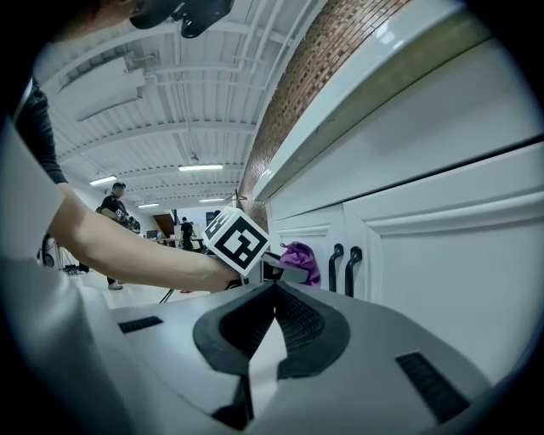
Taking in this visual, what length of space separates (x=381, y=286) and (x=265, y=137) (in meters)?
2.106

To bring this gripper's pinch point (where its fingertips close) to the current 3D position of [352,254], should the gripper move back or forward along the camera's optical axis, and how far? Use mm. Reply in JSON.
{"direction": "forward", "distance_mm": 49}

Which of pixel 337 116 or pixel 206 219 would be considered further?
pixel 206 219

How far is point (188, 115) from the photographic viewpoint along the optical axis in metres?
1.722

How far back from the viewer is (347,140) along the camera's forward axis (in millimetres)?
151

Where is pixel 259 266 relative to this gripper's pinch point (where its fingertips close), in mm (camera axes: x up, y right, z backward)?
(-12, -14, -63)

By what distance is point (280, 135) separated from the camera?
1297mm

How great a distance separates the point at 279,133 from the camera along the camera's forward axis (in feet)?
4.348

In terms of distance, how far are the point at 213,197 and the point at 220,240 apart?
593.5cm

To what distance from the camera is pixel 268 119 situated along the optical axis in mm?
1584

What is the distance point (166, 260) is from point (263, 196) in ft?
1.168

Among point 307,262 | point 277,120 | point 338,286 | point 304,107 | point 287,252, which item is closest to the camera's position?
point 338,286

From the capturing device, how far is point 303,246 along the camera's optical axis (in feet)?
0.795

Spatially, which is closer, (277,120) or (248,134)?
(277,120)

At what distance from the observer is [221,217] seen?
18.6 centimetres

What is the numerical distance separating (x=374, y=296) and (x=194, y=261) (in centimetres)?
24.7

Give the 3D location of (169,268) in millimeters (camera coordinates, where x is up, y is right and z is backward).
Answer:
(-69, -144, -140)

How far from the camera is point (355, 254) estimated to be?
0.151m

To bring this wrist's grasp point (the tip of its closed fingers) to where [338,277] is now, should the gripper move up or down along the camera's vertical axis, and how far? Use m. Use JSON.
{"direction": "down", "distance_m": 0.041}

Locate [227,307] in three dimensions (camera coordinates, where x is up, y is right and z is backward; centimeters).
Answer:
(-5.0, -2.6, -6.1)

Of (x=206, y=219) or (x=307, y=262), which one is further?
(x=206, y=219)

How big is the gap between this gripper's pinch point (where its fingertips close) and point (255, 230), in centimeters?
7.7

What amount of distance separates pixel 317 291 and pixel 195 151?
3877 mm

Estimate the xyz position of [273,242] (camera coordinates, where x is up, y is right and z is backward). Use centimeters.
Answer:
(-8.5, -0.5, -45.5)

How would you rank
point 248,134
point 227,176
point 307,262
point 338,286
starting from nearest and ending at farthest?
point 338,286
point 307,262
point 248,134
point 227,176

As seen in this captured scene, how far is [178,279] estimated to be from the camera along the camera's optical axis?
0.145 metres

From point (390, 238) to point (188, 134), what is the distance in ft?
11.245
